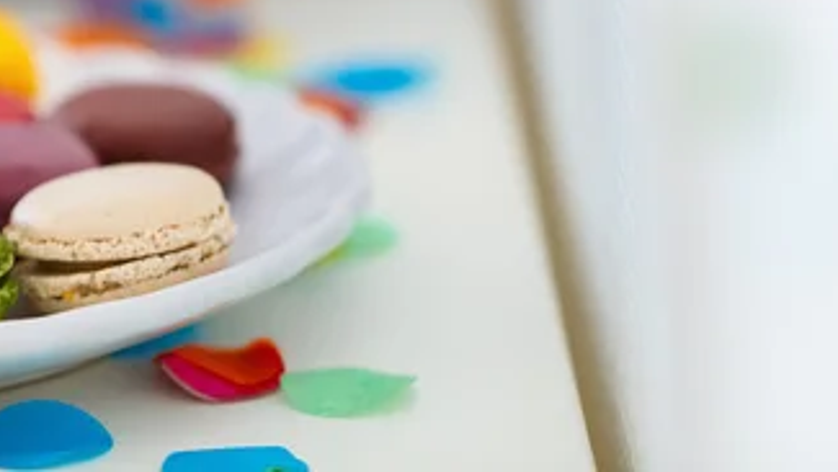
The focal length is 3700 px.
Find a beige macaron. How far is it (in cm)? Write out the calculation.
Pixel: (117, 233)
Endpoints: (16, 254), (228, 212)
Size in the image = √((228 − 16)² + (254 − 212)²) = 216 px
Real size ≈ 4.5 cm
Distance = focal length × real size ÷ size in the image = 3700 × 4.5 ÷ 216 = 77.1 cm
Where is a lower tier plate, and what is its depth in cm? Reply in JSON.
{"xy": [21, 349], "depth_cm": 74.0}
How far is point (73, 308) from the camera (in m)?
0.77
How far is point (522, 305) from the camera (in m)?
0.82
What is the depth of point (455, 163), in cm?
91.9
